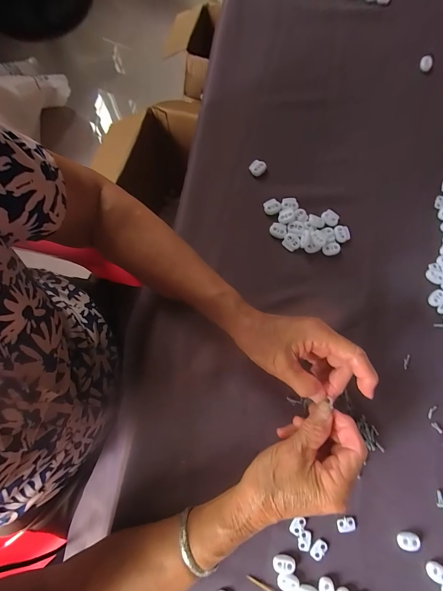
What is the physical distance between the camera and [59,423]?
0.268m

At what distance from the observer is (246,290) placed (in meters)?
0.367

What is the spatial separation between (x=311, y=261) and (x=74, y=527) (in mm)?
450

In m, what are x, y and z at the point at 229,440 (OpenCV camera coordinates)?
(0.009, 0.167, 0.293)

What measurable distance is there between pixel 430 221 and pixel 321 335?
0.265m

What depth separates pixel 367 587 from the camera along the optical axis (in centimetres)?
25.2

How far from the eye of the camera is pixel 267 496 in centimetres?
21.2

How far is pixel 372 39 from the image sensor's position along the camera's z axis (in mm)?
460

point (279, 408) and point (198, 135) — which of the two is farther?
point (198, 135)

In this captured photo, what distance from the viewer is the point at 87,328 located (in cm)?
37.4

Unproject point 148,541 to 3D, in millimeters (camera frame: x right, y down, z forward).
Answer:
(-66, 227, 227)

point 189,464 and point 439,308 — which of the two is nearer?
point 189,464

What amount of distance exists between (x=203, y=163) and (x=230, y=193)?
0.058 m

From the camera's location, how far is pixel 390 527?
26.7 centimetres

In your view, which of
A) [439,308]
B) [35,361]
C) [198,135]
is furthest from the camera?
[198,135]

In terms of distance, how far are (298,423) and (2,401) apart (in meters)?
0.256

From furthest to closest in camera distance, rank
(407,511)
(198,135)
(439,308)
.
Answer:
1. (198,135)
2. (439,308)
3. (407,511)

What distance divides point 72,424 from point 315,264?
352 mm

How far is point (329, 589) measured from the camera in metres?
0.247

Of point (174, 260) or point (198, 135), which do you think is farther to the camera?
point (198, 135)

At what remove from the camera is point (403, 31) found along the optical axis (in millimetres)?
465

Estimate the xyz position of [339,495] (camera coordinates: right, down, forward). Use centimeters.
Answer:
(9.5, 16.4, 20.4)

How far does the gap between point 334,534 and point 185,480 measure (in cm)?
17.1
